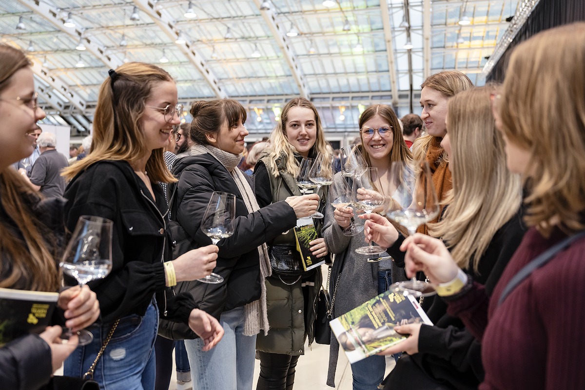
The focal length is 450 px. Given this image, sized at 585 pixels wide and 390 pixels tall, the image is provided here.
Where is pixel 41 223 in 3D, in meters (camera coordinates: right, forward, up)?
(-0.74, 1.32, -0.08)

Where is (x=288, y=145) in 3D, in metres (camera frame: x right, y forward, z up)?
(-0.03, 2.95, 0.33)

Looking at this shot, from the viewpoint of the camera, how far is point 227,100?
2562mm

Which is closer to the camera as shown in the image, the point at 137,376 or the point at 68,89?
the point at 137,376

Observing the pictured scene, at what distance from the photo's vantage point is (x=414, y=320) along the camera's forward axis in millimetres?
1460

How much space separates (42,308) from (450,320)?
1178 millimetres

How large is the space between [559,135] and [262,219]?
1509 mm

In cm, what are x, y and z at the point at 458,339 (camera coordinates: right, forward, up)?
(50, 133, -43)

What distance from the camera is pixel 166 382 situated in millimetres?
3252

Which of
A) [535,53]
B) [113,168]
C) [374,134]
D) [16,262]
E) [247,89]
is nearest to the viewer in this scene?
[535,53]

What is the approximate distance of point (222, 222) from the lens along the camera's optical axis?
71.6 inches

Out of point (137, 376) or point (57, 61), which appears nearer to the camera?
point (137, 376)

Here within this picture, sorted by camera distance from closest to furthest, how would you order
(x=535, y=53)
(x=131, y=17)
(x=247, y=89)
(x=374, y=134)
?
1. (x=535, y=53)
2. (x=374, y=134)
3. (x=131, y=17)
4. (x=247, y=89)

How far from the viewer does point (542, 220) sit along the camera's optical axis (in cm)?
90

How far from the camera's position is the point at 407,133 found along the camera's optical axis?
5.50 m

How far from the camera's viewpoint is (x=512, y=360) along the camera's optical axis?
3.02ft

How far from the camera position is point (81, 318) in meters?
1.23

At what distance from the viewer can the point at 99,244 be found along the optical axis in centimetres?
123

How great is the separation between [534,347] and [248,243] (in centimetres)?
143

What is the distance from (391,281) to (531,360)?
1.61 metres

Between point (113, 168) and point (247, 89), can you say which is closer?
point (113, 168)

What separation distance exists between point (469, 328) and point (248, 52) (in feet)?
72.9

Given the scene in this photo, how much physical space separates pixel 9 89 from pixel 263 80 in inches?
908
